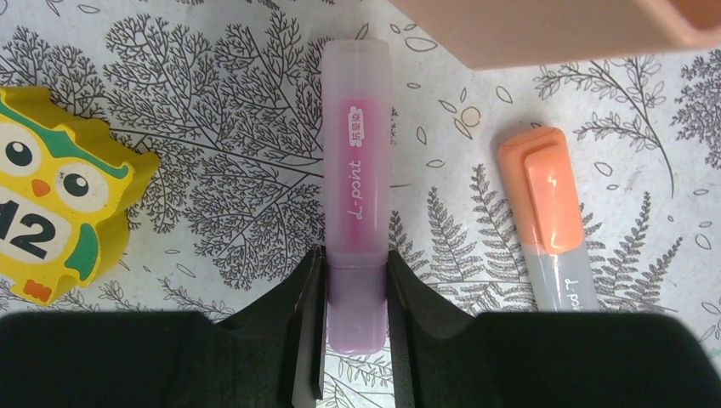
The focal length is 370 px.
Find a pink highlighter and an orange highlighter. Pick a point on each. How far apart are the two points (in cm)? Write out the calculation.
Pink highlighter: at (356, 59), depth: about 11.5 cm
Orange highlighter: at (534, 159), depth: about 12.5 cm
Offset across the image: about 6.8 cm
Depth offset = 12.5 - 11.5 = 1.0 cm
Straight-line distance = sqrt(offset across the image^2 + depth offset^2) = sqrt(6.8^2 + 1.0^2) = 6.9 cm
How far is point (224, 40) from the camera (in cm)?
12.6
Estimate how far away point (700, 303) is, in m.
0.164
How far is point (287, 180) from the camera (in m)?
0.142
